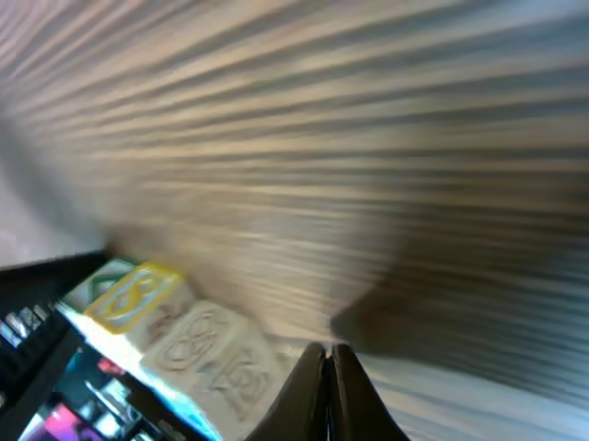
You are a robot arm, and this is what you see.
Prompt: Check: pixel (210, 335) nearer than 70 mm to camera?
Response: no

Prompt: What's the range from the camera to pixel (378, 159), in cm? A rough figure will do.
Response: 6 cm

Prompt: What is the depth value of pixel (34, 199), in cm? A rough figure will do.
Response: 22 cm

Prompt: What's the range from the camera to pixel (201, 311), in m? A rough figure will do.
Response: 0.14 m

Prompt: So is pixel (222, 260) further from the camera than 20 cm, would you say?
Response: no

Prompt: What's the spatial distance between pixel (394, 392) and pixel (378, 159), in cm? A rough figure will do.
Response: 7 cm

